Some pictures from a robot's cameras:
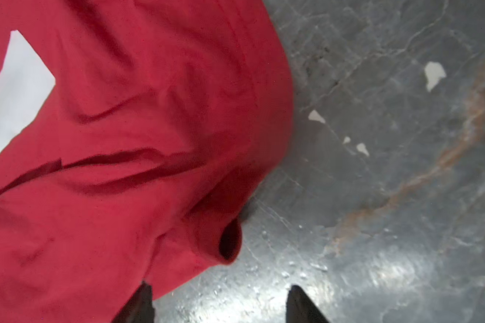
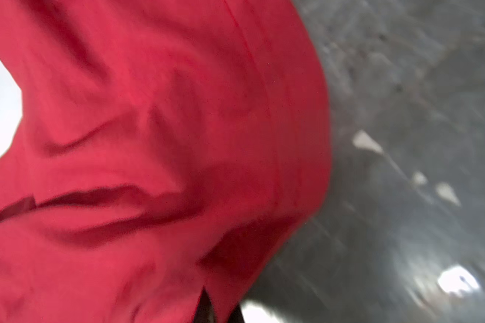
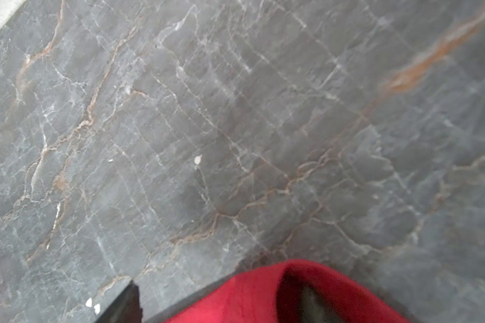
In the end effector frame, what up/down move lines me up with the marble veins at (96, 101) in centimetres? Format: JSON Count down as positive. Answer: {"down_cm": -4.7}
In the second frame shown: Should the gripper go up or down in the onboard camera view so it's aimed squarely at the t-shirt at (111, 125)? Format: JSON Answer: {"answer": "up"}
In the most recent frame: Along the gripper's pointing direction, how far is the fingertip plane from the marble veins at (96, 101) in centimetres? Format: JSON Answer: {"answer_cm": 8.6}
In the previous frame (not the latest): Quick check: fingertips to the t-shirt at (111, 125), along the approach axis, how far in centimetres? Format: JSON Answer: {"answer_cm": 3.5}
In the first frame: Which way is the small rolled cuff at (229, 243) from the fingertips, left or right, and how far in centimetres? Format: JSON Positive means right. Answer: {"right_cm": 0.5}
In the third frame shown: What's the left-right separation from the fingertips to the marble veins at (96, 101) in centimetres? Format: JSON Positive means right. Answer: {"right_cm": -7.3}
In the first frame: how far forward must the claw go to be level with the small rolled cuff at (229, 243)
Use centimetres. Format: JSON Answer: {"answer_cm": 3.4}
